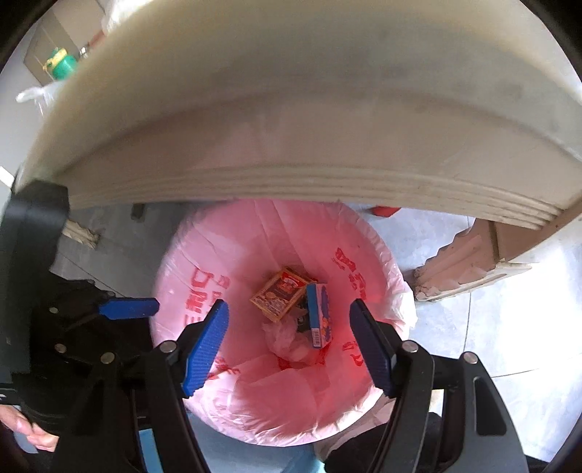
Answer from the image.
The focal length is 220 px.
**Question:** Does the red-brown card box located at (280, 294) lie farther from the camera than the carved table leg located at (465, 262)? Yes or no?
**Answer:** Yes.

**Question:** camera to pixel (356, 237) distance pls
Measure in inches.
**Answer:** 8 inches.

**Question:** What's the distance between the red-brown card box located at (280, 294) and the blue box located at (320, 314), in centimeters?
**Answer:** 7 centimeters.

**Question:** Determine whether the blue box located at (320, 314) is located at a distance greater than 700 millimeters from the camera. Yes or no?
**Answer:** No.

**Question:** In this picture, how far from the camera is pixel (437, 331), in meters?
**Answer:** 0.36 meters.

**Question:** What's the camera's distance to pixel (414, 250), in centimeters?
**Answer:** 42 centimeters.

